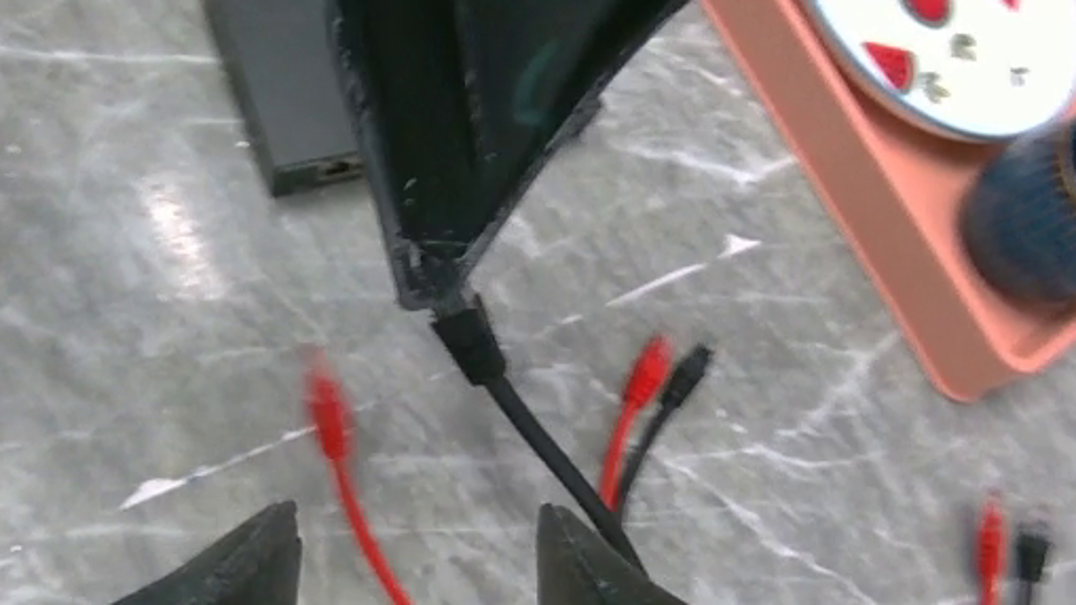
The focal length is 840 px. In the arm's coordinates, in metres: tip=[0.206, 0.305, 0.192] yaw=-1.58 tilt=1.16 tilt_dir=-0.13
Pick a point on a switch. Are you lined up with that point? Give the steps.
Switch: pixel (280, 68)
Going straight down, the gripper lands at: (308, 594)
Offset right in the picture ≈ -0.026 m
Offset up in the picture ≈ 0.210 m
Picture right, in the arm's axes = (cos(yaw), sin(yaw)) = (cos(-1.58), sin(-1.58)) = (-0.009, -1.000)
Picture up, in the arm's axes = (-sin(yaw), cos(yaw)) = (1.000, -0.009)
Move = offset right * picture right + offset up * picture up = -0.026 * (-0.009, -1.000) + 0.210 * (1.000, -0.009) = (0.210, 0.024) m
Target = tip + move = (0.206, 0.305) + (0.210, 0.024) = (0.416, 0.329) m
Distance to move = sqrt(0.210^2 + 0.024^2) = 0.211 m
Lined up (within 0.02 m)? 0.211 >= 0.02, so no
